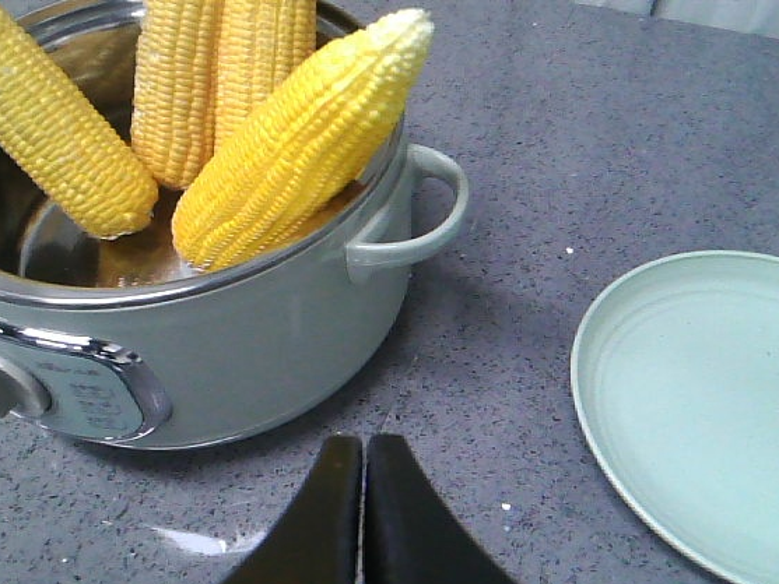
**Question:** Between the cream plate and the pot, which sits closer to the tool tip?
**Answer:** pot

